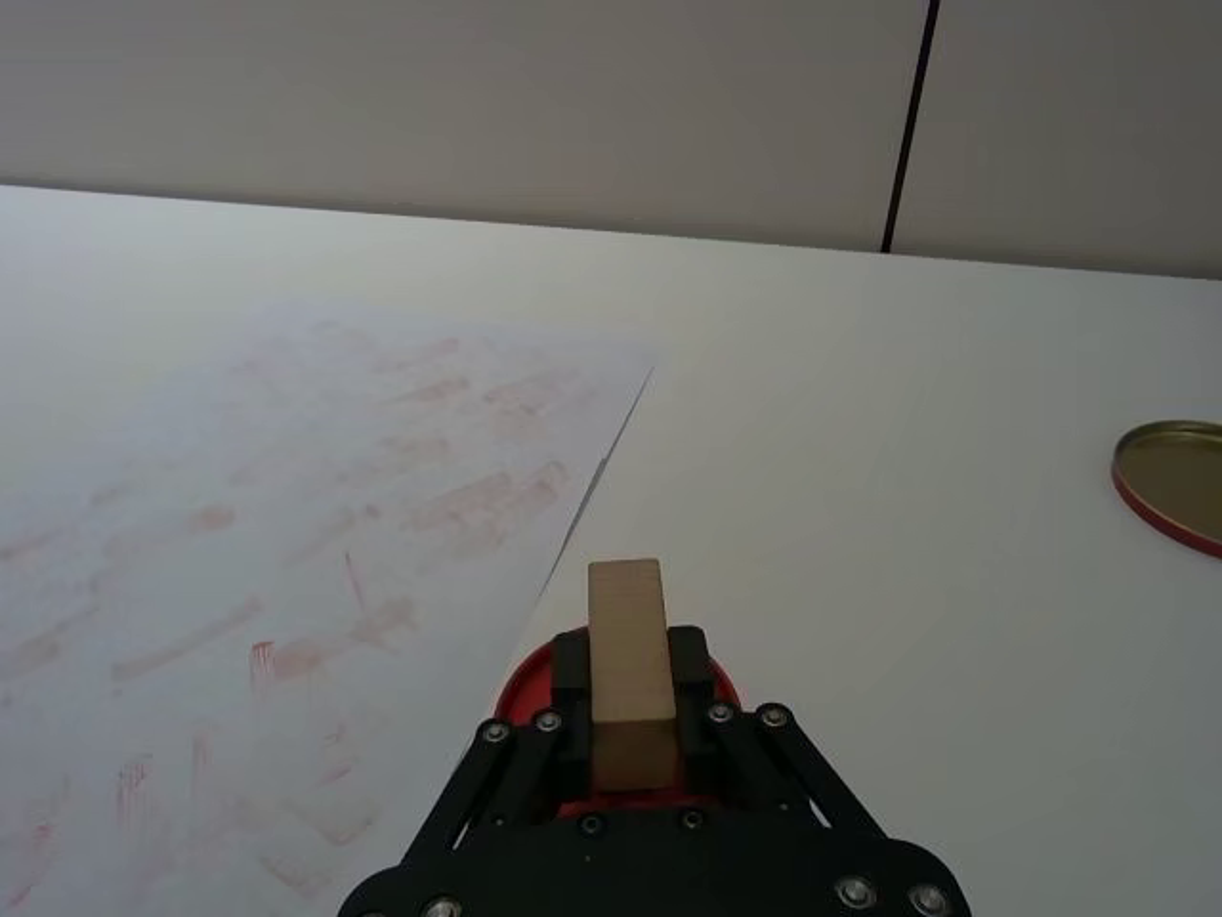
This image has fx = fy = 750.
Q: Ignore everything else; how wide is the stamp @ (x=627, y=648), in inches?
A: 0.7 in
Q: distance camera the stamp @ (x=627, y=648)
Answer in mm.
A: 169 mm
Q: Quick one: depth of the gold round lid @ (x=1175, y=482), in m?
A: 0.252 m
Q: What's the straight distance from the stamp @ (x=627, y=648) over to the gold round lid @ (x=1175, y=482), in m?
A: 0.208 m
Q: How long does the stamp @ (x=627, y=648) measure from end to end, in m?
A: 0.051 m
